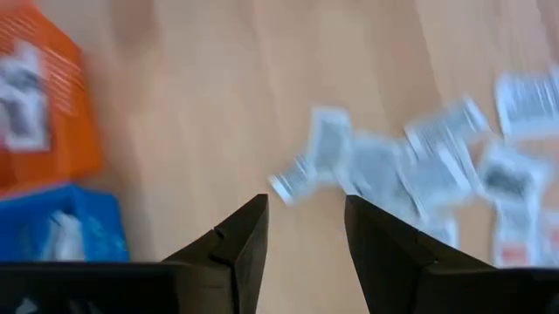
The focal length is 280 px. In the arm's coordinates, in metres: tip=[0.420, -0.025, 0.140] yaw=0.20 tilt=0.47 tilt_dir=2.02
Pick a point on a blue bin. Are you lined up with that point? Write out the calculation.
Blue bin: at (28, 210)
Going straight down, the gripper lands at: (314, 198)
Gap right in the picture ≈ -0.246 m
Gap up in the picture ≈ -0.011 m
Picture right, in the arm's axes = (cos(yaw), sin(yaw)) = (cos(0.20), sin(0.20)) = (0.980, 0.199)
Picture up, in the arm's axes = (-sin(yaw), cos(yaw)) = (-0.199, 0.980)
Move = gap right × picture right + gap up × picture up = -0.246 × (0.980, 0.199) + (-0.011) × (-0.199, 0.980) = (-0.239, -0.060) m
New position = tip + move = (0.420, -0.025) + (-0.239, -0.060) = (0.181, -0.085) m
Distance to move = √((-0.239)² + (-0.060)²) = 0.246 m
Lined up (within 0.02 m)? 0.246 ≥ 0.02, so no
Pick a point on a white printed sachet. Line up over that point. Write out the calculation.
White printed sachet: at (515, 174)
Going straight down, the gripper lands at: (314, 198)
Gap right in the picture ≈ 0.158 m
Gap up in the picture ≈ 0.019 m
Picture right, in the arm's axes = (cos(yaw), sin(yaw)) = (cos(0.20), sin(0.20)) = (0.980, 0.199)
Picture up, in the arm's axes = (-sin(yaw), cos(yaw)) = (-0.199, 0.980)
Move = gap right × picture right + gap up × picture up = 0.158 × (0.980, 0.199) + 0.019 × (-0.199, 0.980) = (0.151, 0.050) m
New position = tip + move = (0.420, -0.025) + (0.151, 0.050) = (0.571, 0.025) m
Distance to move = √(0.151² + 0.050²) = 0.159 m
Lined up to begin with (within 0.02 m)? 0.159 ≥ 0.02, so no
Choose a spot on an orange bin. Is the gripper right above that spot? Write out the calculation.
Orange bin: at (31, 170)
Going straight down, the gripper lands at: (314, 198)
Gap right in the picture ≈ -0.276 m
Gap up in the picture ≈ 0.025 m
Picture right, in the arm's axes = (cos(yaw), sin(yaw)) = (cos(0.20), sin(0.20)) = (0.980, 0.199)
Picture up, in the arm's axes = (-sin(yaw), cos(yaw)) = (-0.199, 0.980)
Move = gap right × picture right + gap up × picture up = -0.276 × (0.980, 0.199) + 0.025 × (-0.199, 0.980) = (-0.275, -0.030) m
New position = tip + move = (0.420, -0.025) + (-0.275, -0.030) = (0.145, -0.055) m
Distance to move = √((-0.275)² + (-0.030)²) = 0.277 m
Lined up (within 0.02 m)? 0.277 ≥ 0.02, so no
